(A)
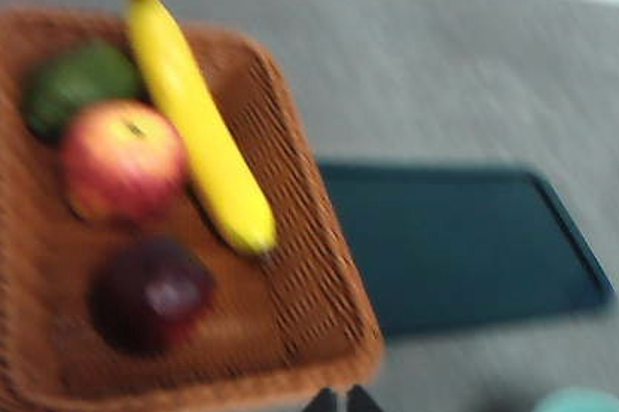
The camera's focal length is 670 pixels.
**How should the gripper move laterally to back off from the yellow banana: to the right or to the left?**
Right

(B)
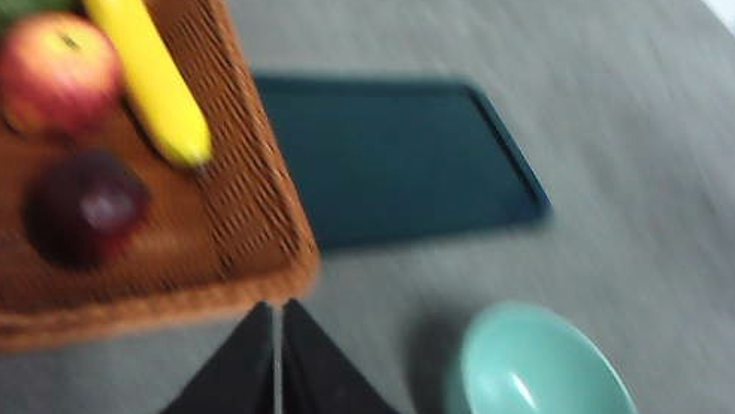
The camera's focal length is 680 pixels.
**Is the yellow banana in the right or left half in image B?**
Left

